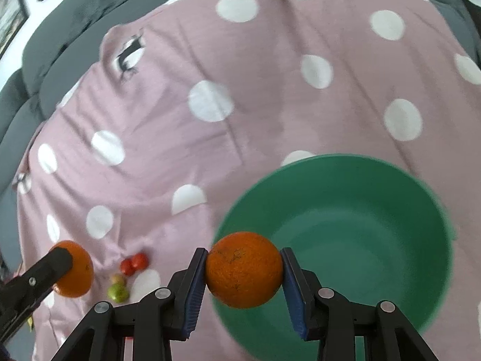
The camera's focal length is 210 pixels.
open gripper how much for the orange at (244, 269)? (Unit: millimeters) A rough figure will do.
38
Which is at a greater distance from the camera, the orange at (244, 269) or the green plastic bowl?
green plastic bowl
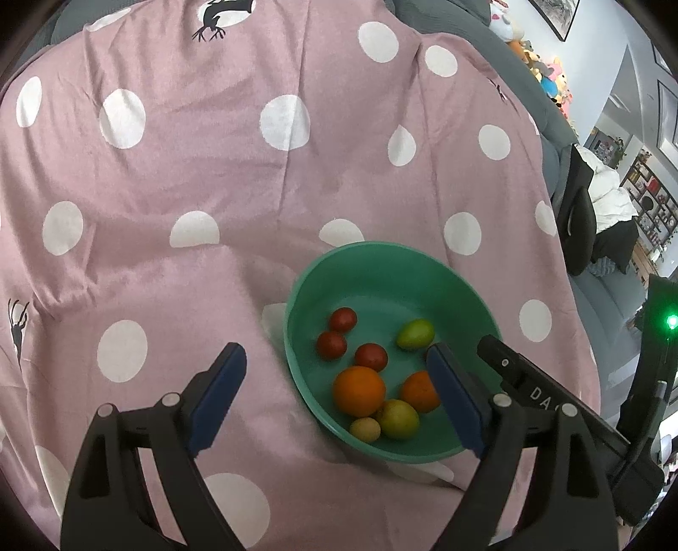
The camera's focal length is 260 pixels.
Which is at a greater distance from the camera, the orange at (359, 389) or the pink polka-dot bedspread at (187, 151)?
pink polka-dot bedspread
